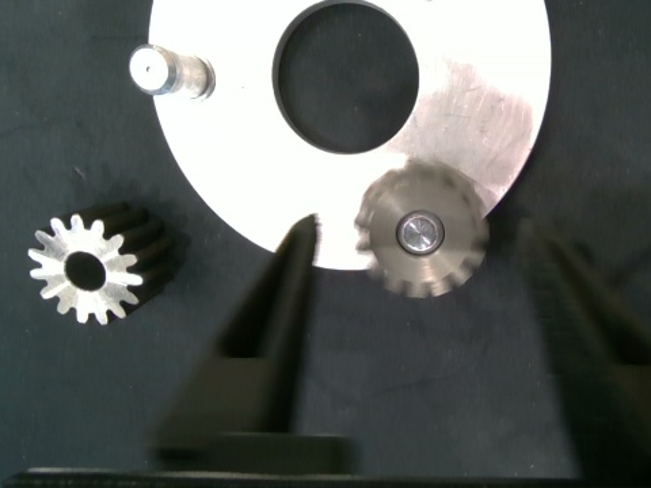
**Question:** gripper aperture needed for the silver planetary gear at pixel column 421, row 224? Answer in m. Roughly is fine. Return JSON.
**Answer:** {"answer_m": 0.04}

